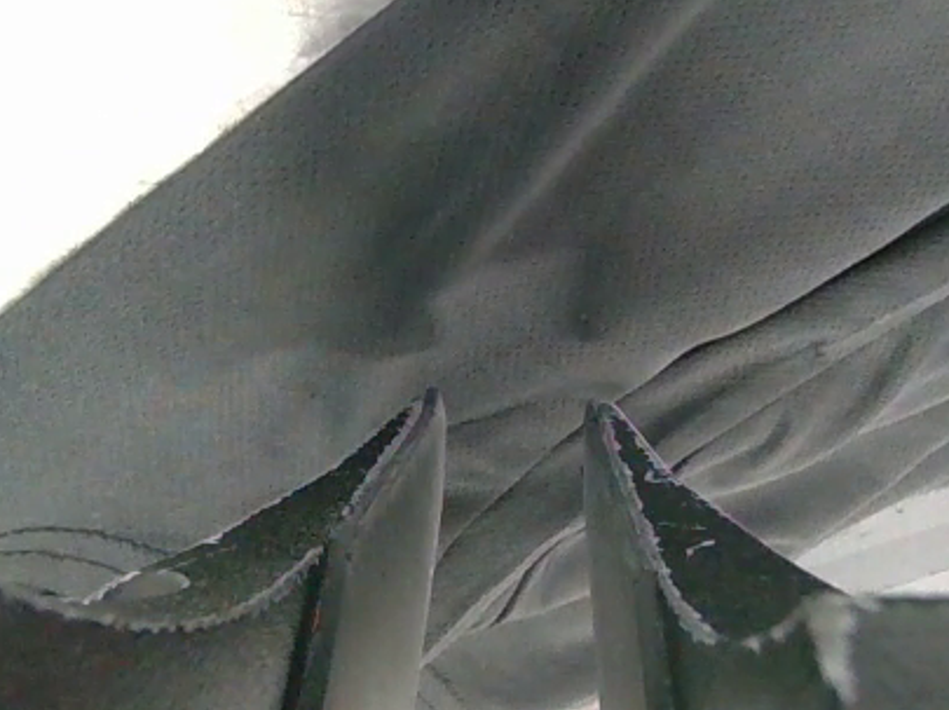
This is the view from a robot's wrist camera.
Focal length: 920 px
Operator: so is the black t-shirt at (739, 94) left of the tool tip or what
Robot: no
